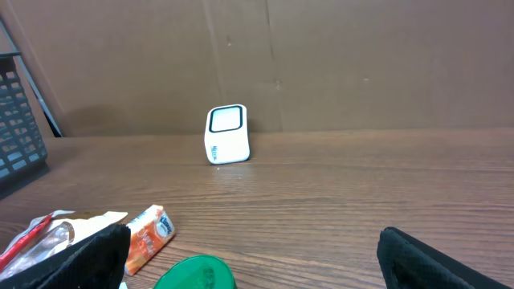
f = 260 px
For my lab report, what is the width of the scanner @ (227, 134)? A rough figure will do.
About 4 in.
